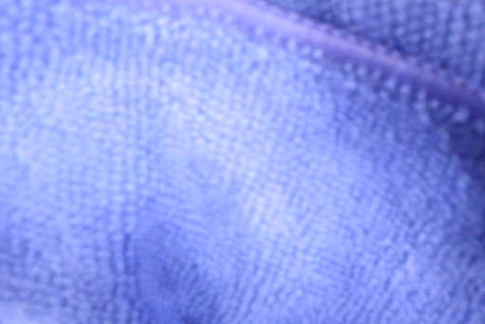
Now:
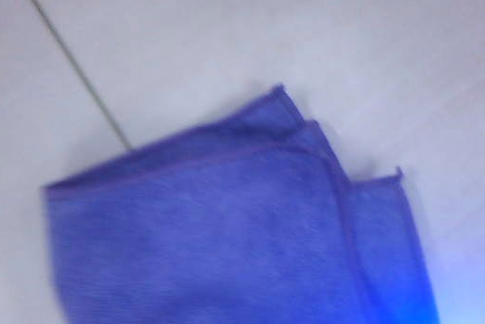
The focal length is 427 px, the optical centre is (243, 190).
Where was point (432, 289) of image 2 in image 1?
out of view
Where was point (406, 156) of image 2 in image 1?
out of view
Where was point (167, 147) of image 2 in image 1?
out of view
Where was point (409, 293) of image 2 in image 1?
out of view
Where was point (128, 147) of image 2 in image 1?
out of view
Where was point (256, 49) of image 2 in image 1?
out of view
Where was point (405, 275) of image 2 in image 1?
out of view
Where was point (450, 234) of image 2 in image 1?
out of view
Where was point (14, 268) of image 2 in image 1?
out of view
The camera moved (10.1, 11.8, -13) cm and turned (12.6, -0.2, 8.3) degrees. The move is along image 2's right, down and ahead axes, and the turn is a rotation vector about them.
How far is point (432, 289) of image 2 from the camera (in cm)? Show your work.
Same point in image 1: out of view, so can't triangulate
Depth ≈ 22.5 cm
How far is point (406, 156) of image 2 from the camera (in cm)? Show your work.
Same point in image 1: out of view, so can't triangulate
Depth ≈ 22.7 cm
